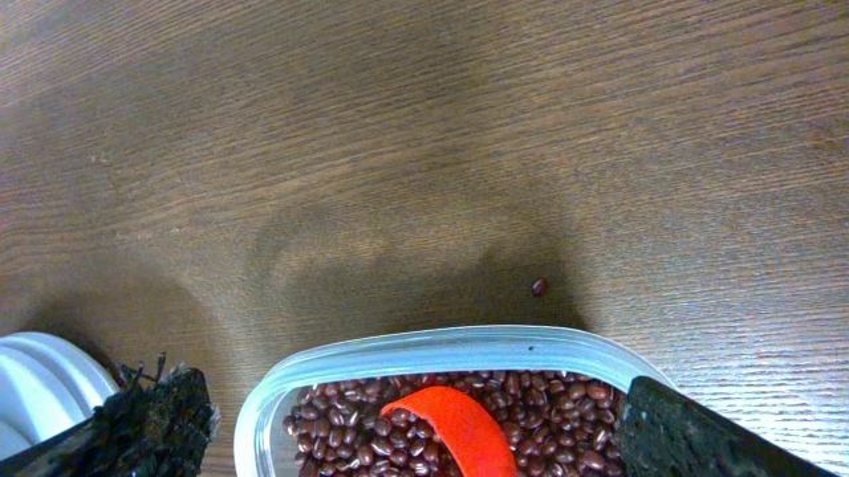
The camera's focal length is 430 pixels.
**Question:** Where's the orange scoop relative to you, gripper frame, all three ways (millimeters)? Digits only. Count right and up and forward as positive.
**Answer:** (14, -52, 39)

